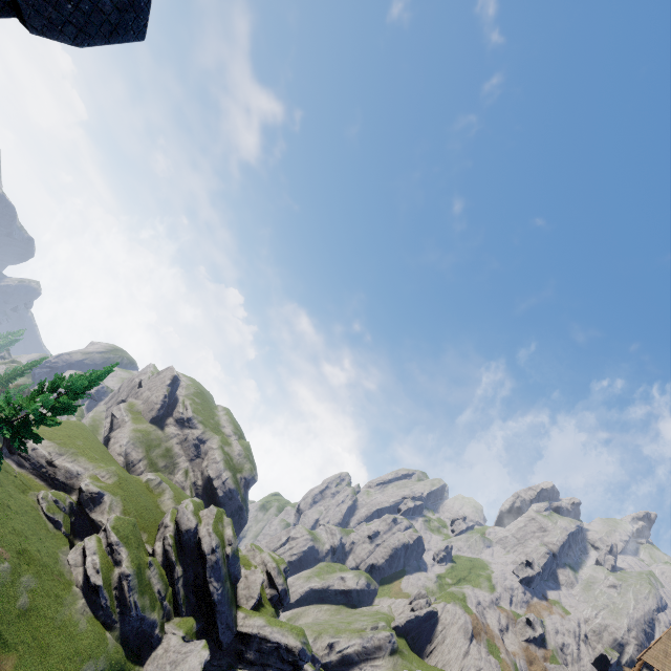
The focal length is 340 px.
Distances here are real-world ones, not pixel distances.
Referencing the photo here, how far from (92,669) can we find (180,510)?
1809cm

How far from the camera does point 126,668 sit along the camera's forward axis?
36.3 m

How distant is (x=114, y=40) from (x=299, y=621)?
9475cm

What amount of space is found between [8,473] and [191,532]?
23.6 m

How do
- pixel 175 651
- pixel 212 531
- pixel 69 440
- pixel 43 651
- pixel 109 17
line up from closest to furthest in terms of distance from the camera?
1. pixel 109 17
2. pixel 43 651
3. pixel 175 651
4. pixel 212 531
5. pixel 69 440

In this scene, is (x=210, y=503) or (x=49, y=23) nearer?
(x=49, y=23)

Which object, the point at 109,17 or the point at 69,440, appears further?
the point at 69,440

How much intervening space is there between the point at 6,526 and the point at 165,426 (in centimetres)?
4276

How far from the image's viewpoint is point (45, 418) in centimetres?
2698

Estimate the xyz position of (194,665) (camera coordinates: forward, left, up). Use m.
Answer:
(38.03, 15.99, -37.38)

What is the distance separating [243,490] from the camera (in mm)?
76312

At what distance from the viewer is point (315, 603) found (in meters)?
79.1

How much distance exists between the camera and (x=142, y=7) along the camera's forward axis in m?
5.82

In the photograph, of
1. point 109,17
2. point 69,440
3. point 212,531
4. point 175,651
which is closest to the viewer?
point 109,17

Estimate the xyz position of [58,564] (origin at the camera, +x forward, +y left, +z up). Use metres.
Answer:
(37.03, 30.61, -25.29)

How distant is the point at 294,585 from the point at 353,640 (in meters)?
21.9

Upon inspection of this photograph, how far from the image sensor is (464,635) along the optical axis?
236ft

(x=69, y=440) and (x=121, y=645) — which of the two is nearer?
(x=121, y=645)

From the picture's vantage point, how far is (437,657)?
2746 inches

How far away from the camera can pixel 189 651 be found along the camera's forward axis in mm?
39344

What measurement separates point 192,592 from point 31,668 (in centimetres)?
1641

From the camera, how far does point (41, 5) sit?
197 inches

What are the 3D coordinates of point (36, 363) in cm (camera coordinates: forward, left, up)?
(7388, 6591, -612)
